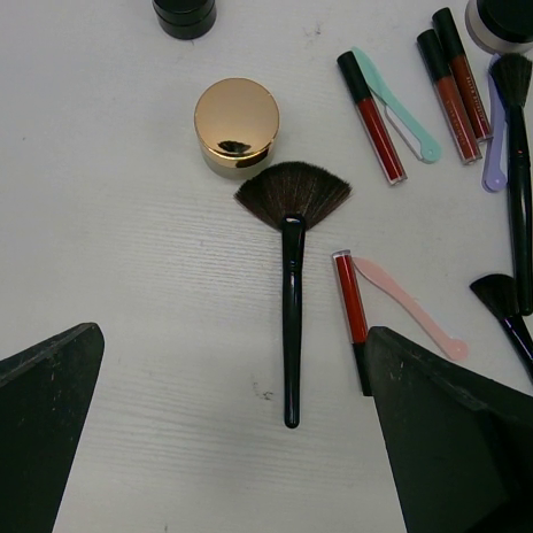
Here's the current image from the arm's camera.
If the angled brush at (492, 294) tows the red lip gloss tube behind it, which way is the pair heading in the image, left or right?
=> right
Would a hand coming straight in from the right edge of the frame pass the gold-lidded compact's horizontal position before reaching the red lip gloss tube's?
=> no
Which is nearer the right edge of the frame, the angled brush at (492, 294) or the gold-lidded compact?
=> the angled brush
